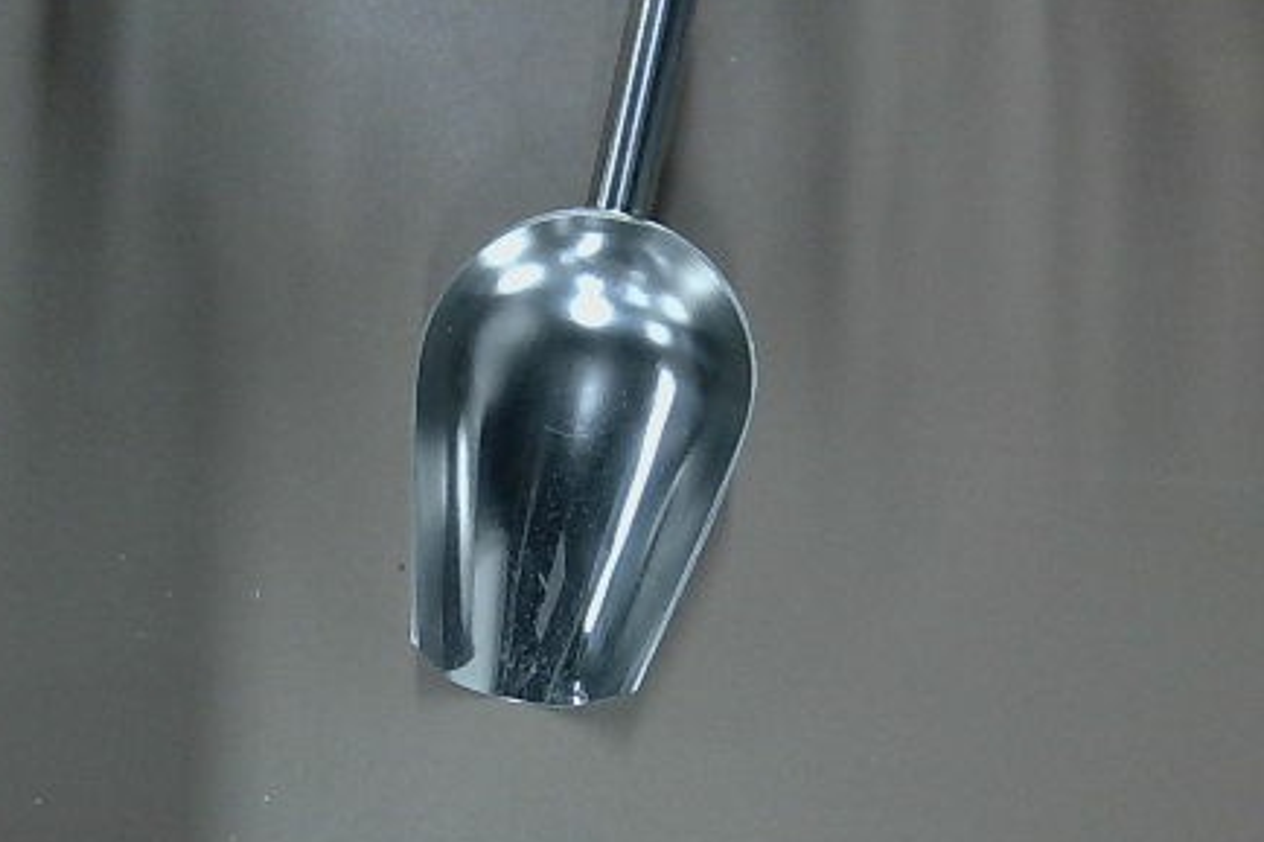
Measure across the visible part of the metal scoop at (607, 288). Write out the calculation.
Physical size: about 8.0 cm
Edges: (454, 282), (733, 294)
Size in the image = sqrt((733 - 454)^2 + (294 - 282)^2) = 279 px
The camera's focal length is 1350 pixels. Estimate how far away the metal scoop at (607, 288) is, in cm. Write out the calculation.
Distance = focal length * physical size / size in the image = 1350 * 8.0 / 279 = 38.7 cm
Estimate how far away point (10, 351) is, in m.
0.421
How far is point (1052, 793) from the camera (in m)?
0.431
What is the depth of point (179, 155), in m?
0.424
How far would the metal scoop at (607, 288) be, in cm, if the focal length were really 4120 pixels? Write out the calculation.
Distance = focal length * physical size / size in the image = 4120 * 8.0 / 279 = 118.1 cm
